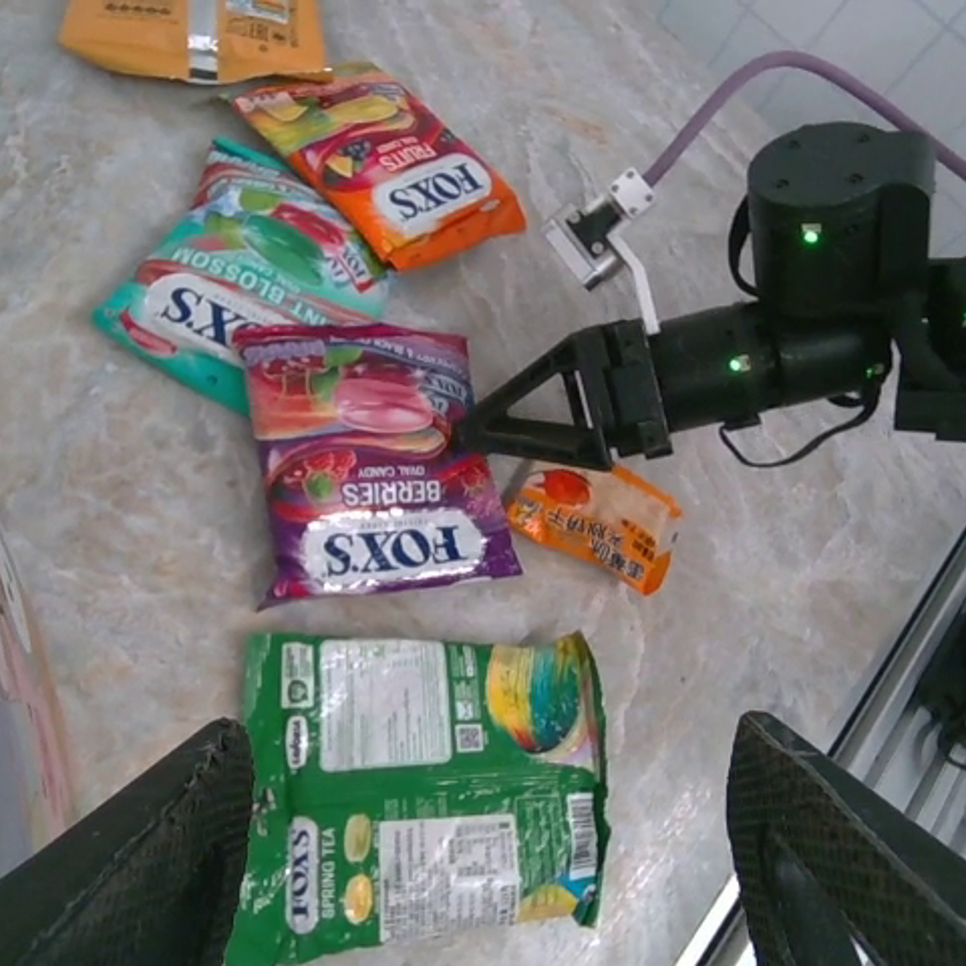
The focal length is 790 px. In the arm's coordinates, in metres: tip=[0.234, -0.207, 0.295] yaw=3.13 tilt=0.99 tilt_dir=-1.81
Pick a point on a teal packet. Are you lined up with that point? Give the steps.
Teal packet: pixel (262, 252)
Spot straight below the gripper: (278, 852)
Error right in the picture ≈ -0.044 m
Error up in the picture ≈ 0.291 m
Picture right, in the arm's axes = (cos(yaw), sin(yaw)) = (cos(3.13), sin(3.13)) = (-1.000, 0.012)
Picture up, in the arm's axes = (-sin(yaw), cos(yaw)) = (-0.012, -1.000)
Move = error right × picture right + error up × picture up = -0.044 × (-1.000, 0.012) + 0.291 × (-0.012, -1.000) = (0.041, -0.292) m
New position = tip + move = (0.234, -0.207) + (0.041, -0.292) = (0.275, -0.499) m
Distance to move = √(0.041² + (-0.292)²) = 0.295 m
Lined up (within 0.02 m)? 0.295 ≥ 0.02, so no
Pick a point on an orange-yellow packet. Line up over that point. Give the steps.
Orange-yellow packet: pixel (614, 522)
Spot straight below the gripper: (278, 852)
Error right in the picture ≈ 0.165 m
Error up in the picture ≈ 0.172 m
Picture right, in the arm's axes = (cos(yaw), sin(yaw)) = (cos(3.13), sin(3.13)) = (-1.000, 0.012)
Picture up, in the arm's axes = (-sin(yaw), cos(yaw)) = (-0.012, -1.000)
Move = error right × picture right + error up × picture up = 0.165 × (-1.000, 0.012) + 0.172 × (-0.012, -1.000) = (-0.167, -0.170) m
New position = tip + move = (0.234, -0.207) + (-0.167, -0.170) = (0.067, -0.377) m
Distance to move = √((-0.167)² + (-0.170)²) = 0.238 m
Lined up before the move (within 0.02 m)? 0.238 ≥ 0.02, so no
